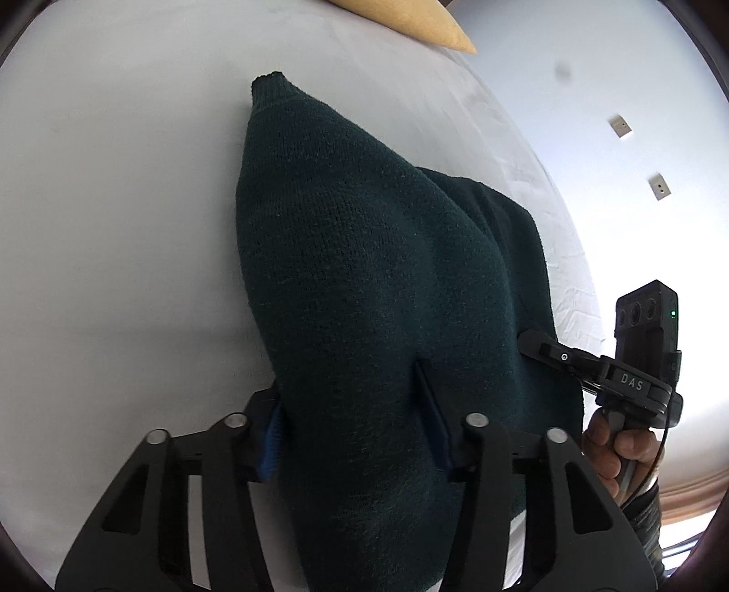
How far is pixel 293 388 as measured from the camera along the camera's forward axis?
9.4cm

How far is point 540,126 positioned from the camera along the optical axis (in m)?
1.083

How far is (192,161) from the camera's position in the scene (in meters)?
0.145

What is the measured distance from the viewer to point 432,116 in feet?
1.029

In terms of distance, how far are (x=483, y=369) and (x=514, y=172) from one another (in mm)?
404

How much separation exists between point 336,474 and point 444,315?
0.092m

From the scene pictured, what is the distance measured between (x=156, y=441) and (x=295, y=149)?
121 millimetres

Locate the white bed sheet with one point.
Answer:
(114, 205)

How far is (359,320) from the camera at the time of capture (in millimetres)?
98

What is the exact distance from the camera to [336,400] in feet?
0.298

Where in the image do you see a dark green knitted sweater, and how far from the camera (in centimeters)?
[364, 251], 10.4 centimeters

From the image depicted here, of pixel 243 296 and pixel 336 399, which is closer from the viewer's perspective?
pixel 336 399

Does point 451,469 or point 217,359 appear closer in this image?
point 451,469

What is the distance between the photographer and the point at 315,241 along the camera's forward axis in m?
0.100

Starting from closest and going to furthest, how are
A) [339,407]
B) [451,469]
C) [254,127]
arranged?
[451,469], [339,407], [254,127]

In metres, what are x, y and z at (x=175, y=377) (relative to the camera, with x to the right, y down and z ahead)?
(-0.088, 0.040, 0.114)

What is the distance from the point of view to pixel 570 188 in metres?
1.070

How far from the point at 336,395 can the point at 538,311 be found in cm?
20.6

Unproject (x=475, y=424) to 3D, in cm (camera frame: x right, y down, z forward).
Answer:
(3.6, 3.8, 7.2)
